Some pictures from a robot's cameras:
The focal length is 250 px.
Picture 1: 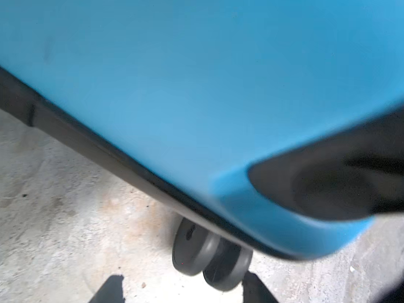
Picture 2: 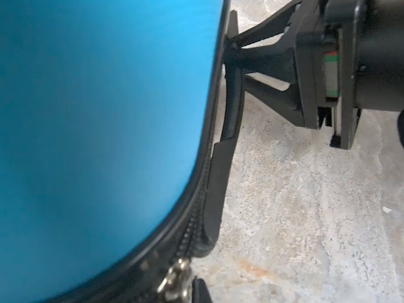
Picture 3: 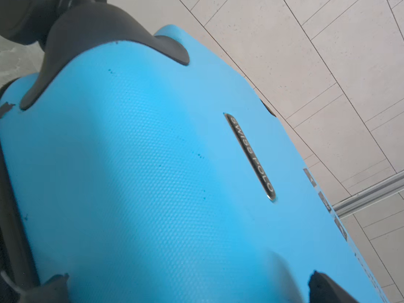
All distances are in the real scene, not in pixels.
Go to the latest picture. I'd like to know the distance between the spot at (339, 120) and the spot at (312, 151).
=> That's roughly 10.5 cm.
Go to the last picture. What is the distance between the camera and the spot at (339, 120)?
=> Around 66.0 cm.
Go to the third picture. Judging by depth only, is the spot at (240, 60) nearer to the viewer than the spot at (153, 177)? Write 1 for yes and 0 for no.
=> 0
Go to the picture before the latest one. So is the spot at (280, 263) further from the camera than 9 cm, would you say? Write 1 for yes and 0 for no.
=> 1
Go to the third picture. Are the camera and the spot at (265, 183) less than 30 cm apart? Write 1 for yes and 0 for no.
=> 1
